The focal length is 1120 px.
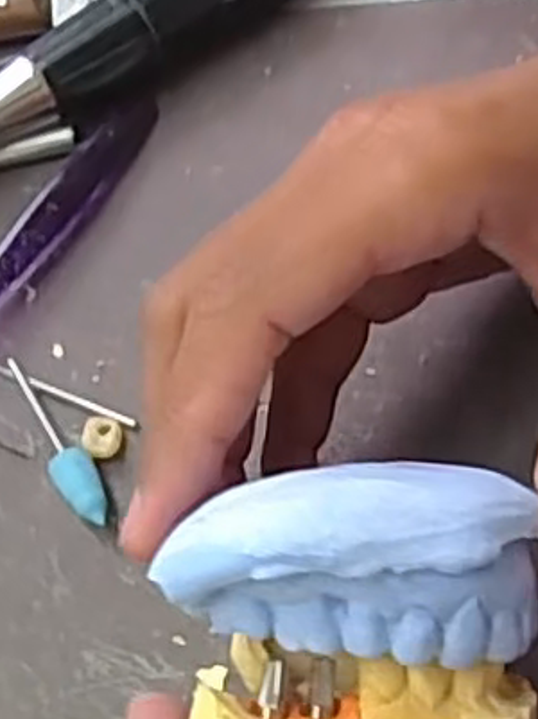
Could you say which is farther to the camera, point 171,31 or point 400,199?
point 171,31

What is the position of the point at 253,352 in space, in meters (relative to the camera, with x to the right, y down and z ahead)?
(-0.002, -0.001, 0.181)

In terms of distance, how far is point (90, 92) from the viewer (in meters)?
0.300

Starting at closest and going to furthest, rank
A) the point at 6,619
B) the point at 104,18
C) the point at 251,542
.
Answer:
the point at 251,542, the point at 6,619, the point at 104,18

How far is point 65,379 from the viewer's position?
0.277 meters

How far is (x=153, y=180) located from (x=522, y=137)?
0.447 feet

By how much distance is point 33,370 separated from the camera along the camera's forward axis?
11.00 inches

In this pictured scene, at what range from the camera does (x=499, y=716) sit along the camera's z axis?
0.175 metres

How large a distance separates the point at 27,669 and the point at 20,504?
39 mm

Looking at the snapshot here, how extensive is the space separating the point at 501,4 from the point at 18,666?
217mm

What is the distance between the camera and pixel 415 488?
0.562 ft

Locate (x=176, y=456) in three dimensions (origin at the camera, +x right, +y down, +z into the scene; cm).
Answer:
(-1.5, 1.6, 18.0)

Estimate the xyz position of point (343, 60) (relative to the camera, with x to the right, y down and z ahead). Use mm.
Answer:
(21, -84, 315)

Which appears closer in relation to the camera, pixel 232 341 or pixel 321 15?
pixel 232 341

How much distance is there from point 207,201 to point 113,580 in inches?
4.13

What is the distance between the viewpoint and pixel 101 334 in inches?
11.06

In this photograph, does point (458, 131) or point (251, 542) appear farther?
point (458, 131)

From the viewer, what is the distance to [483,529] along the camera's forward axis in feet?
0.558

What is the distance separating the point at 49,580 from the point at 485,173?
0.448 ft

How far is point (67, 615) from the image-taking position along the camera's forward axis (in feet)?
0.823

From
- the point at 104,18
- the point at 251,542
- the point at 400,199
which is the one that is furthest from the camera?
the point at 104,18

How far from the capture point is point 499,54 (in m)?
0.313
